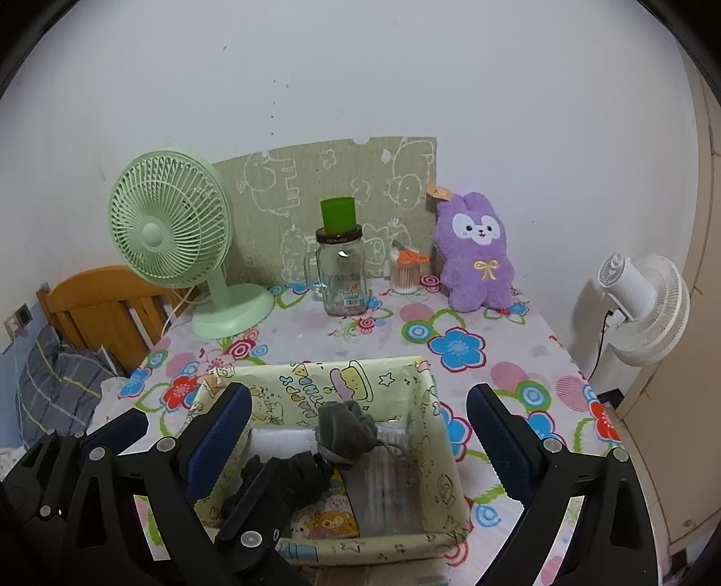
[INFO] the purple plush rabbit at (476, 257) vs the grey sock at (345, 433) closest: the grey sock
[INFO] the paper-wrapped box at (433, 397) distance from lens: 18.7 centimetres
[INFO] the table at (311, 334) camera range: 42.6 centimetres
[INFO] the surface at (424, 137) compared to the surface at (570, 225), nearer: the surface at (424, 137)
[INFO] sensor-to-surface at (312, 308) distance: 49.1 centimetres
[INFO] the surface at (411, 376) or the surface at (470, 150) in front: the surface at (411, 376)
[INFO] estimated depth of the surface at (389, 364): 22.2 centimetres
